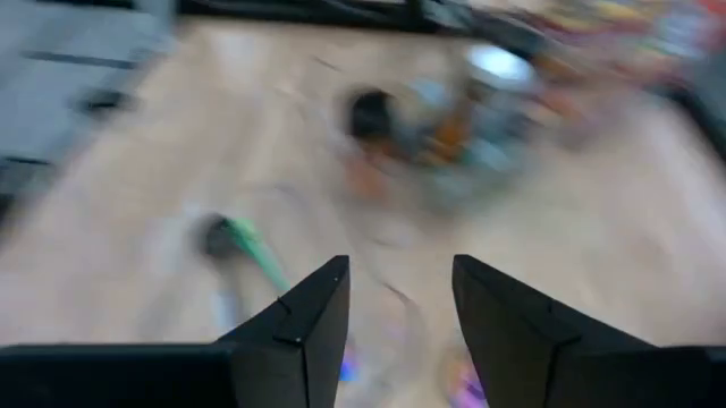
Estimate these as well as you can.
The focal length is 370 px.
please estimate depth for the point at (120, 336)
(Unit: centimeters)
Its depth is about 27.6 centimeters.
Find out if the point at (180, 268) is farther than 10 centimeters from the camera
Yes
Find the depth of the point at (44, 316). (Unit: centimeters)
Around 28.4 centimeters.
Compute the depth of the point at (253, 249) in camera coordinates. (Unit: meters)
About 0.327 meters from the camera.
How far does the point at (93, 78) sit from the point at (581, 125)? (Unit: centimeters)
The distance is about 60.7 centimeters.
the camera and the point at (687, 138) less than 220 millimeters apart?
No
